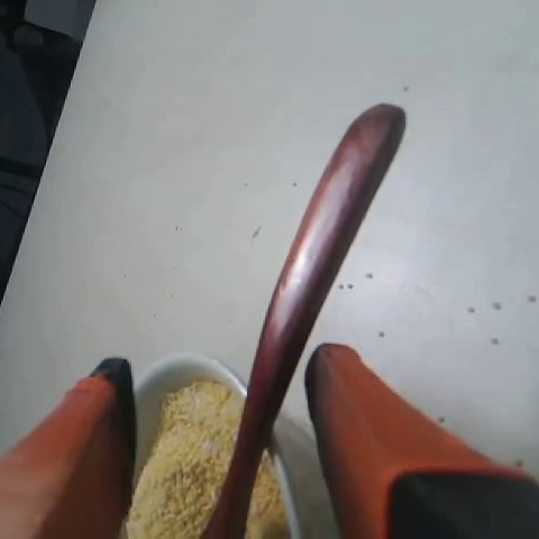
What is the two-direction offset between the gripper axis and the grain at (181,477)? 1.3 centimeters left, 5.6 centimeters down
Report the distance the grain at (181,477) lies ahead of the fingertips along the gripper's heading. 3.8 centimeters
